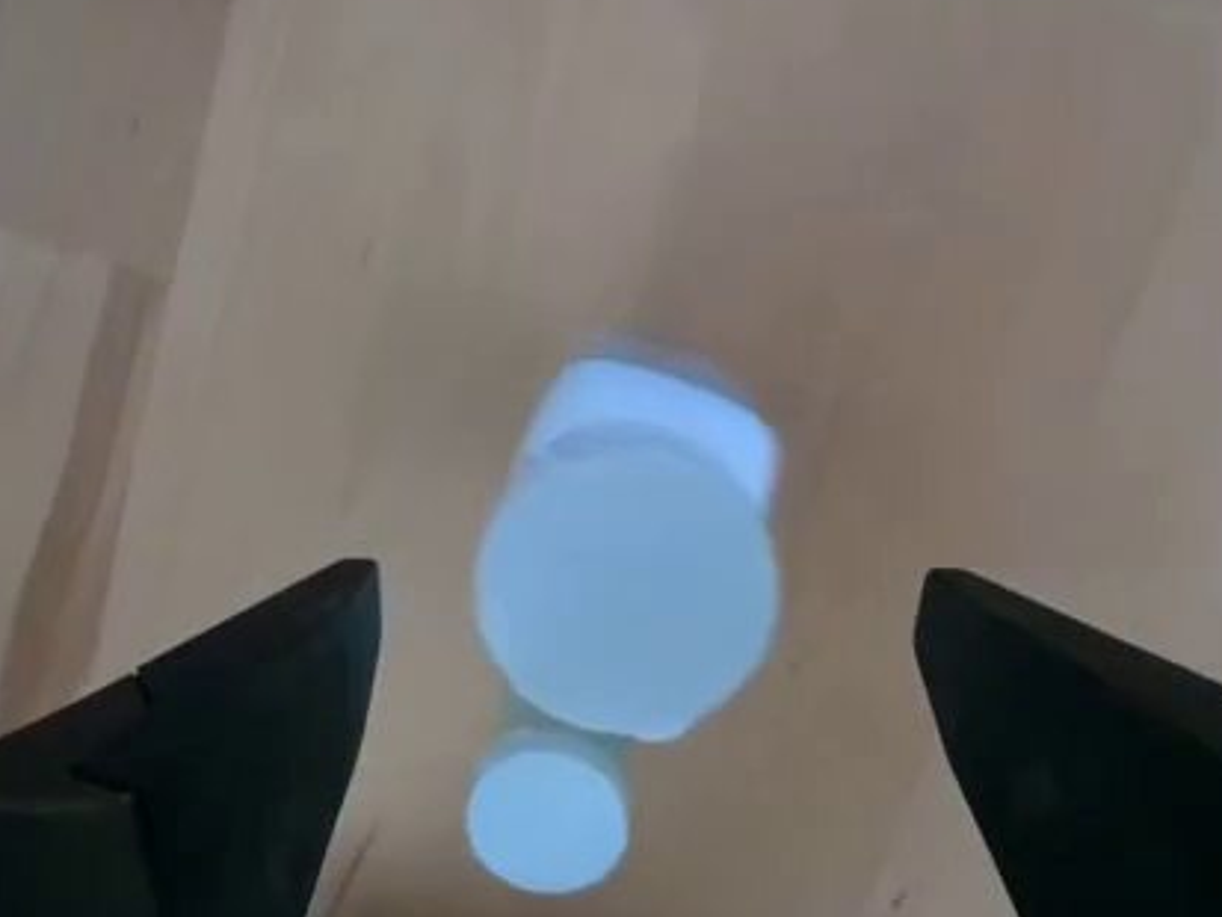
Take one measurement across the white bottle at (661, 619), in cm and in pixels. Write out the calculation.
Real size ~ 3.8 cm
Edge pixels: (477, 615), (776, 623)
Apparent size = sqrt((776 - 477)**2 + (623 - 615)**2) = 299 px
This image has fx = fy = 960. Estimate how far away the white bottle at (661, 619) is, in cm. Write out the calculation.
Distance from the camera = focal length * real size / apparent size = 960 * 3.8 / 299 = 12.2 cm
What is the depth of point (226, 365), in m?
0.205
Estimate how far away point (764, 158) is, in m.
0.188
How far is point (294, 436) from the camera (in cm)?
20.8
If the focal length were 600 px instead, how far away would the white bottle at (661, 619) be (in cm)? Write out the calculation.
Distance from the camera = focal length * real size / apparent size = 600 * 3.8 / 299 = 7.6 cm
